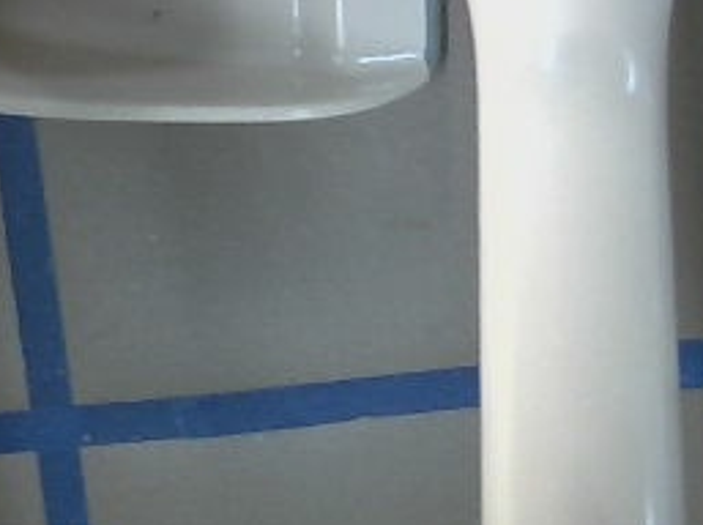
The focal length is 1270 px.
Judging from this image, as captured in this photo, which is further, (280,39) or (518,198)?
(280,39)

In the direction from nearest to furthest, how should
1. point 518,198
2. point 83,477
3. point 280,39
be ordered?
point 518,198 → point 280,39 → point 83,477

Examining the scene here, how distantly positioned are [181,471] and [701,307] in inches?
4.81

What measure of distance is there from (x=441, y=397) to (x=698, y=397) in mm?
58

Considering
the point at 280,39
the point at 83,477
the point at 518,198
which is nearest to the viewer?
the point at 518,198

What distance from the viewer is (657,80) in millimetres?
148

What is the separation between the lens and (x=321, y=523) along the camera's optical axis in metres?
0.295

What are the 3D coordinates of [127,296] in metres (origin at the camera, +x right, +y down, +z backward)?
(-0.049, 0.007, -0.287)

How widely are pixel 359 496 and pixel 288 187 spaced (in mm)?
72

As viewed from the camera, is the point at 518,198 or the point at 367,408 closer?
the point at 518,198

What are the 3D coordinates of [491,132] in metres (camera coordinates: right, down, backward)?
(0.017, -0.016, -0.151)

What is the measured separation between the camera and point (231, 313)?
286mm

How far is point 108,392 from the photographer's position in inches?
11.53

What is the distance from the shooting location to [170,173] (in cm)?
28.0

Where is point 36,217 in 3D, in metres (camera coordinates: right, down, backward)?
(-0.068, -0.010, -0.285)

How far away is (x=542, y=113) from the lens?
0.477ft

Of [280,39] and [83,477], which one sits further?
[83,477]

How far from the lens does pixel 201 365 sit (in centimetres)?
28.9

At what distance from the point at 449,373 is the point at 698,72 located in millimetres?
86

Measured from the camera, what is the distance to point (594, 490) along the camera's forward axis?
0.142 meters

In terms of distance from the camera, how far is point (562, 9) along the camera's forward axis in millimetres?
145

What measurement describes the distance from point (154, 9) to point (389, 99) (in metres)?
0.054
